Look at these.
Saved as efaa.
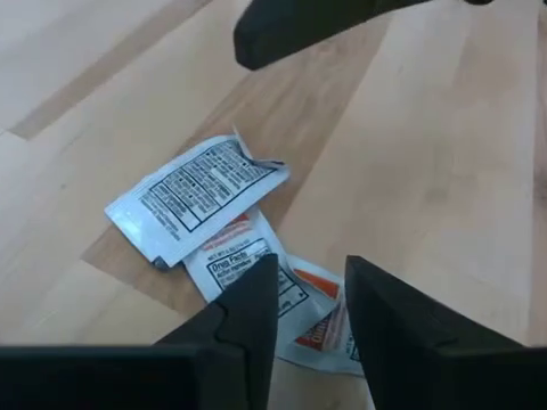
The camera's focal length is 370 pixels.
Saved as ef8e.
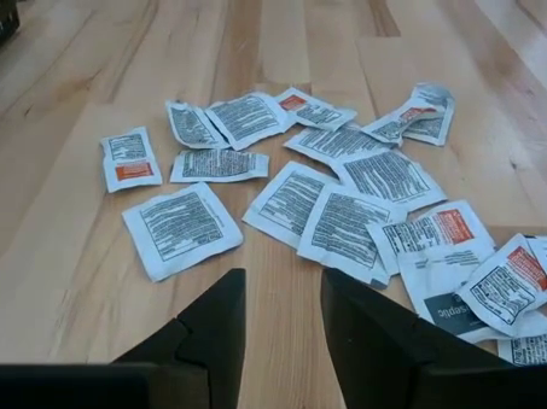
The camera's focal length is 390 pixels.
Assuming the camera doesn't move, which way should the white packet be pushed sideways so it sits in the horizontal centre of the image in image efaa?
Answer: right
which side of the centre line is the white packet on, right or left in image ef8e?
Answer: left
